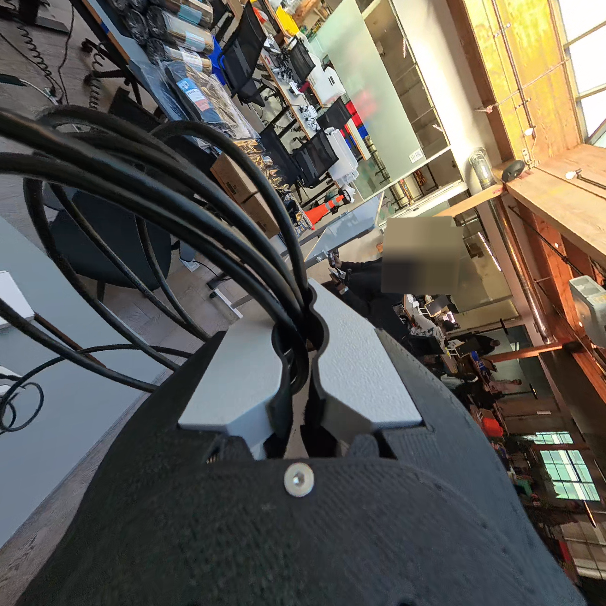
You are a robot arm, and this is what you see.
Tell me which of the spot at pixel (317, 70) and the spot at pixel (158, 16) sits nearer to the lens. The spot at pixel (158, 16), it seems.
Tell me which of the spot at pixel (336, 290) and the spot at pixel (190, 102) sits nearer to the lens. The spot at pixel (190, 102), it seems.
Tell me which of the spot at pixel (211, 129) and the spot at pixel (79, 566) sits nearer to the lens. The spot at pixel (79, 566), it seems.
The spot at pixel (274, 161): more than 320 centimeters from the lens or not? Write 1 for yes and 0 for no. 0
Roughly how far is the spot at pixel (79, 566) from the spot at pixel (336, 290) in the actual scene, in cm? That's roughly 203 centimeters.
